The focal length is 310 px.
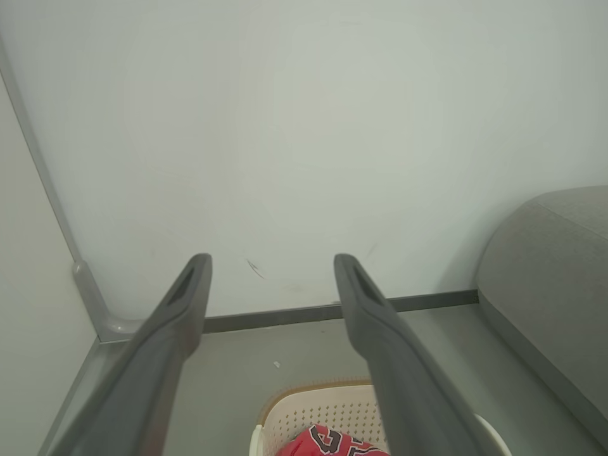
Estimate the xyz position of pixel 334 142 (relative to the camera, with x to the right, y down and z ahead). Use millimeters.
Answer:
(54, -152, 555)

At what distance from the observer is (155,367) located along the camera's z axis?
0.062m

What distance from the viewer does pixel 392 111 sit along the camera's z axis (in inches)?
21.42

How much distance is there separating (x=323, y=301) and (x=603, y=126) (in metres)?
0.676

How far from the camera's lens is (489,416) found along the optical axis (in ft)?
1.884

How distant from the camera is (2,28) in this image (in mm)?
377

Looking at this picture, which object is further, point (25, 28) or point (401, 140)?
point (401, 140)

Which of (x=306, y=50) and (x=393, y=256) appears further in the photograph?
(x=393, y=256)

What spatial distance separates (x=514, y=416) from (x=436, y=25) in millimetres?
685

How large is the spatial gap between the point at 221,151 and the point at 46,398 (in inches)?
19.00

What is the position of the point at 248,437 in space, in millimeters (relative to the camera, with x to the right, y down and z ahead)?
(-94, 357, 525)

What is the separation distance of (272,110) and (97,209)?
36.3cm

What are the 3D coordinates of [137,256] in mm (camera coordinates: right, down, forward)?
(-332, 58, 596)

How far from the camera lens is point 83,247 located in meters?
0.562

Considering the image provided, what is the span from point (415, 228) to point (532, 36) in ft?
1.275

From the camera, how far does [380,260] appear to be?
71.9cm

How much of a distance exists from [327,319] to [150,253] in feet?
1.437

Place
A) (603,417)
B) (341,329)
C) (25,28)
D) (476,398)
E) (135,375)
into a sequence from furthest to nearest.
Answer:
(341,329) → (476,398) → (603,417) → (25,28) → (135,375)

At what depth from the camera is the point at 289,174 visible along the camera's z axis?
571mm

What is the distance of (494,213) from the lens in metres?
0.698

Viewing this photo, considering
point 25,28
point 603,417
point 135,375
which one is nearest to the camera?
point 135,375

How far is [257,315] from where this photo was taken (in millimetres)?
735

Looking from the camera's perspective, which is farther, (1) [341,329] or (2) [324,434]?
(1) [341,329]
